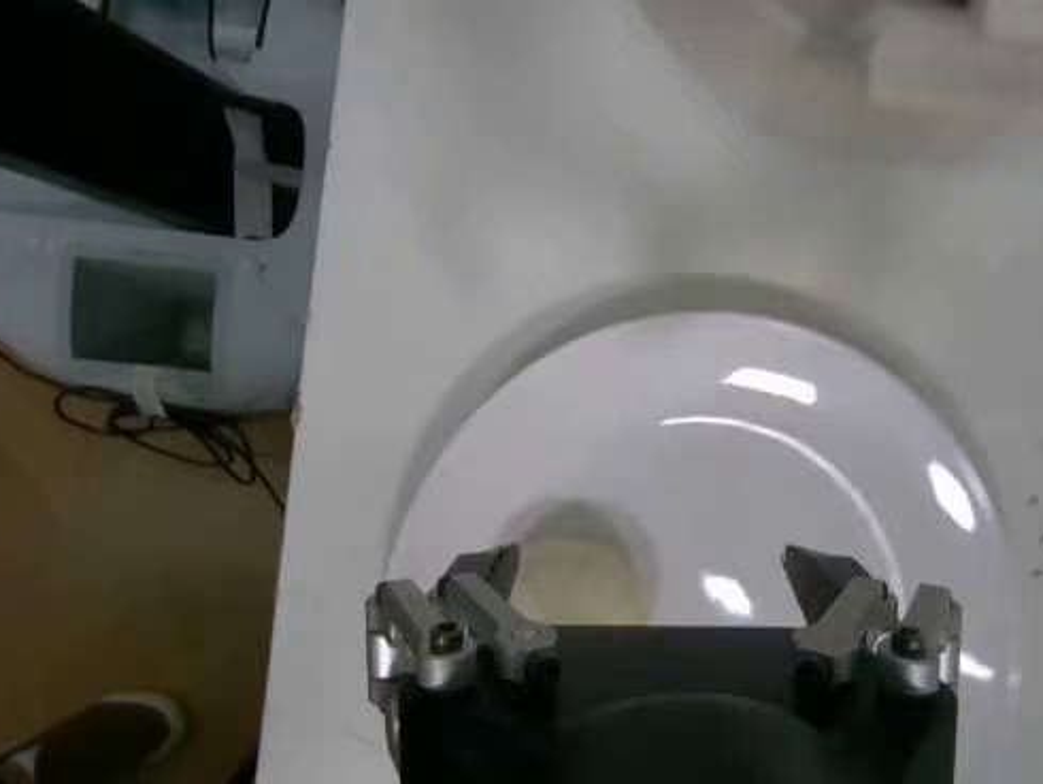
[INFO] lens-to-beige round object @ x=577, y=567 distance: 0.345 m
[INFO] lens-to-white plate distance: 0.354 m
